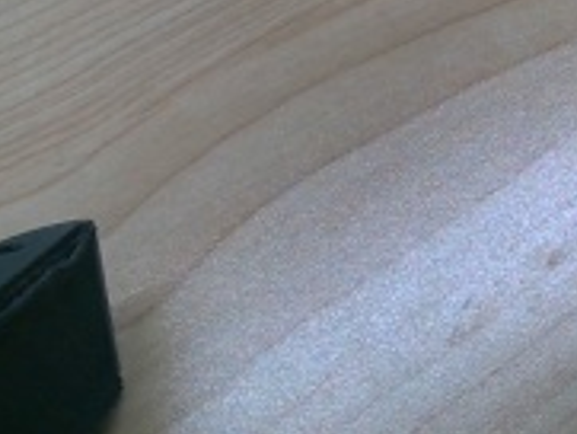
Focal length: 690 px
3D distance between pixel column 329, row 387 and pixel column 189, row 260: 2.9 centimetres
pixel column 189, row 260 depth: 10.8 centimetres
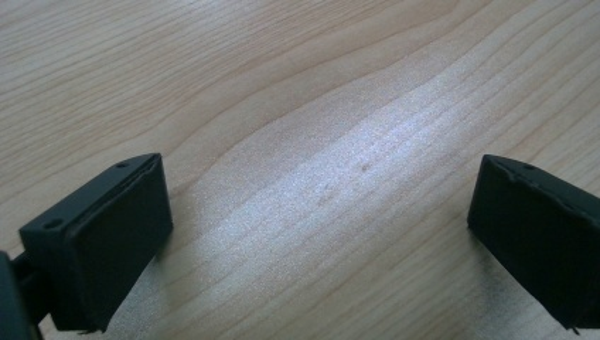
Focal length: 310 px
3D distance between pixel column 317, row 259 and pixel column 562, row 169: 9.1 centimetres
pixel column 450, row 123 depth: 11.3 centimetres
